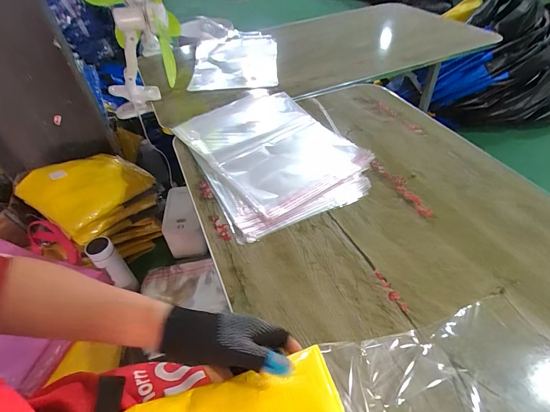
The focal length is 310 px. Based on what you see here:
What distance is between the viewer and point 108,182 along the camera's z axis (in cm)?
86.2

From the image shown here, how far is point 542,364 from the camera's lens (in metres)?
0.37

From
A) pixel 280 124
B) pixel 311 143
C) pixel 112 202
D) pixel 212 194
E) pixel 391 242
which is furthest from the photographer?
pixel 112 202

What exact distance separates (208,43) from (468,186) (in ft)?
3.12

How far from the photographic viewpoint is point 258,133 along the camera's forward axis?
0.74m

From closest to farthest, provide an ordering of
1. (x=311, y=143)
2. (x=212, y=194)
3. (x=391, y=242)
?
(x=391, y=242)
(x=212, y=194)
(x=311, y=143)

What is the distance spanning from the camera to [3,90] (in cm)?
79.0

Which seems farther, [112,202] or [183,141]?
[112,202]

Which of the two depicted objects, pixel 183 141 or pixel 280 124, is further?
pixel 280 124

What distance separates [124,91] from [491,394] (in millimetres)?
946

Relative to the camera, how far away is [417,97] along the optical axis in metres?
1.51

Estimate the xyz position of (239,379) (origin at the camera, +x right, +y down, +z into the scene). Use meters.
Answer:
(-0.036, 0.173, 0.311)

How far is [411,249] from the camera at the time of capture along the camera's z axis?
1.639ft

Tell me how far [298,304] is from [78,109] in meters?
0.82

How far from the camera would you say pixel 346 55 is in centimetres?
106.6

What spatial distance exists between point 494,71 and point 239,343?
165.3 cm

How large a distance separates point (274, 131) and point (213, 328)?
53.2 cm

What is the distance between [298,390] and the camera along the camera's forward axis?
30.1 cm

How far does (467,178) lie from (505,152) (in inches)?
49.31

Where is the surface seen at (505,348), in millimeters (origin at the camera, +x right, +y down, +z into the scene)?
(283, 175, 383)

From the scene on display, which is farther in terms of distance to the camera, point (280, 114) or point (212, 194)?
point (280, 114)

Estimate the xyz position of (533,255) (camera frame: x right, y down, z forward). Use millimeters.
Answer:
(398, 76, 481)

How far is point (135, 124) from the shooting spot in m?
1.07
